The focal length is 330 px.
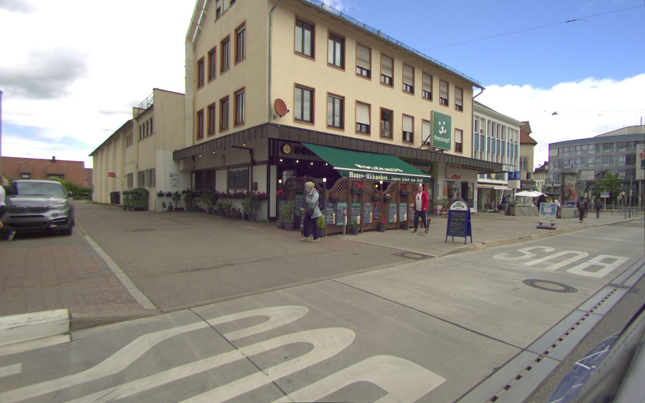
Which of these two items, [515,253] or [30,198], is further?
[30,198]

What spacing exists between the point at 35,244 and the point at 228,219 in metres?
7.52

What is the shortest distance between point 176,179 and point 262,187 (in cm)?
909

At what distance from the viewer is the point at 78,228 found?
11818mm

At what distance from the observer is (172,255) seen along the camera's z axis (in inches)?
284

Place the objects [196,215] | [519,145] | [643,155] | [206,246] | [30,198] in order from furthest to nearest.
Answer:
1. [643,155]
2. [519,145]
3. [196,215]
4. [30,198]
5. [206,246]

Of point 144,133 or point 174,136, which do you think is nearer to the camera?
point 174,136

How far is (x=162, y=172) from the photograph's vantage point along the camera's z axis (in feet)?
66.4

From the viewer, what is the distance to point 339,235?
10.9 metres

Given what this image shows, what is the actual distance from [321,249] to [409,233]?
4441mm

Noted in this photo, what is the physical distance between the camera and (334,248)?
28.4 feet

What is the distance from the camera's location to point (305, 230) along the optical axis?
9.89m

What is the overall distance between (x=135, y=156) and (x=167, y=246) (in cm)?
1916

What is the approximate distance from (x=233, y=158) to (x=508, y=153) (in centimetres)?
3217

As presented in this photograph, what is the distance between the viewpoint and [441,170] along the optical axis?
22436mm

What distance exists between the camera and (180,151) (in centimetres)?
1953

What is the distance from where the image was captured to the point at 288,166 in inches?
581

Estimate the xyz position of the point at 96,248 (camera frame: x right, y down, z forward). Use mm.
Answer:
(-5320, 1170, 7989)

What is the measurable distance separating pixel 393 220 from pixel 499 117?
95.5 feet

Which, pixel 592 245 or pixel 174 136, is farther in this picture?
pixel 174 136

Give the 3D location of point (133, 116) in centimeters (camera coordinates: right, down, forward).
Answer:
(-1357, -573, 2446)

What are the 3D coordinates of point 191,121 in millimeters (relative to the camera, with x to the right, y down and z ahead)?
(-7882, -4543, 20760)

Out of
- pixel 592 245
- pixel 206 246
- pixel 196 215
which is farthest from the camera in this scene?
pixel 196 215
